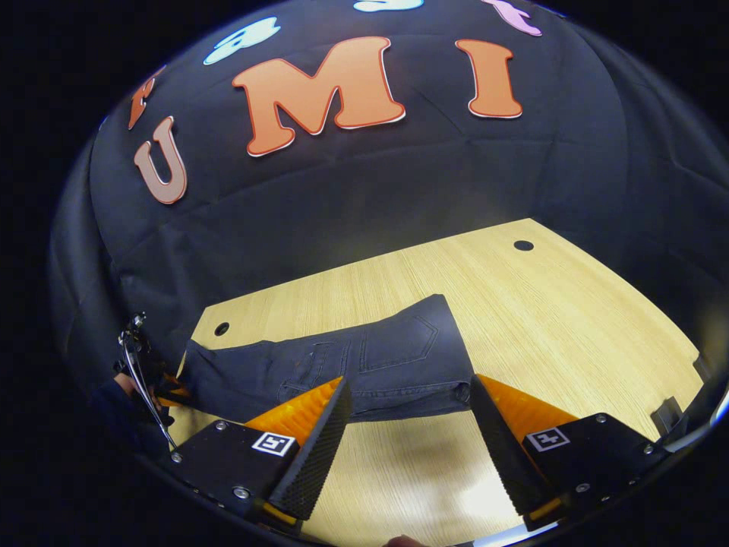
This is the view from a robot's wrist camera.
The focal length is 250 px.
Let me know the depth of the wooden table near (561, 304). No need to be exact. Reply in plain English.
Its depth is about 34cm.

Say which is more distant from the camera: pixel (358, 355) or pixel (541, 242). Reply in plain English.
My answer is pixel (541, 242).

Pixel (411, 365) closer than pixel (364, 126)? Write 1 for yes and 0 for no.
1

In this picture, how far from the camera is pixel (314, 224)? No need to be exact. Reply in plain English.
That's 59cm.

what depth is pixel (383, 110) at
No need to be exact. Reply in plain English.
That's 40cm.

